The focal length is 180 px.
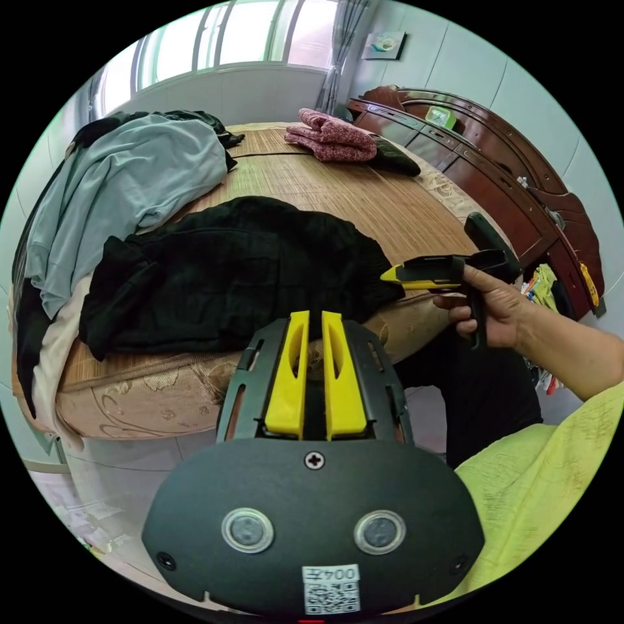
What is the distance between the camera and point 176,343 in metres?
0.19

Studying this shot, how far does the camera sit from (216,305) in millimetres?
223

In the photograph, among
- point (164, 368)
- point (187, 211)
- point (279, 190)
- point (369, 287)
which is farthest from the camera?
point (279, 190)

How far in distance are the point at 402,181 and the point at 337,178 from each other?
41.1cm

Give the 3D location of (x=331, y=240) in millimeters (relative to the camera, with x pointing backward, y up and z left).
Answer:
(-277, 123, -27)

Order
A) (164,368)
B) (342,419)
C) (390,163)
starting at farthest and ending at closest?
(390,163), (164,368), (342,419)

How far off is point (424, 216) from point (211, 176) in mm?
710

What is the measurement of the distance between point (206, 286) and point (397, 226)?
1.614ft

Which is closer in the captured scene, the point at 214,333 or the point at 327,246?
the point at 214,333

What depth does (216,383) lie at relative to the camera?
206 millimetres

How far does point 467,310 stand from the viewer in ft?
0.59

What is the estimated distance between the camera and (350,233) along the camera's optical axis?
287mm

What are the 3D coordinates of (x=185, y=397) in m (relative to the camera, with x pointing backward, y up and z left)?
(-0.196, -0.106, 0.172)

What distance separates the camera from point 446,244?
18.33 inches

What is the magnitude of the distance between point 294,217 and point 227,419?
0.991 ft

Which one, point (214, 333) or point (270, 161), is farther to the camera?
point (270, 161)

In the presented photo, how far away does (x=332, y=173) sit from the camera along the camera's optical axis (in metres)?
0.55

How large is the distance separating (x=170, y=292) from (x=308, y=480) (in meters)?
0.28

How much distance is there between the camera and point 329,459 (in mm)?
46

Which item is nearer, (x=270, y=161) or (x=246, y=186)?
(x=246, y=186)

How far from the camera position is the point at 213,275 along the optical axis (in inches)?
9.04

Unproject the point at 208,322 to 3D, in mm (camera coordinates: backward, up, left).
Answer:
(-213, -6, 135)

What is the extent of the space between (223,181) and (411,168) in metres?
0.94
